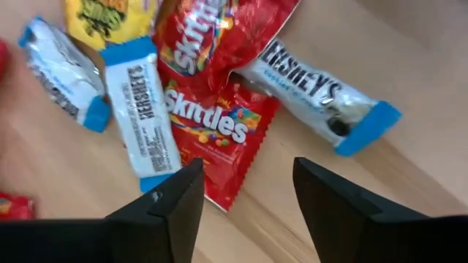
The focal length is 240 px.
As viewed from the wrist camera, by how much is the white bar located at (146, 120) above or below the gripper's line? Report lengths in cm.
up 1.3
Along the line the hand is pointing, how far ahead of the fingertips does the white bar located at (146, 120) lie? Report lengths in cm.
3.6
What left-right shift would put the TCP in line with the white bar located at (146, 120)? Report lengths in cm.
left 6.1
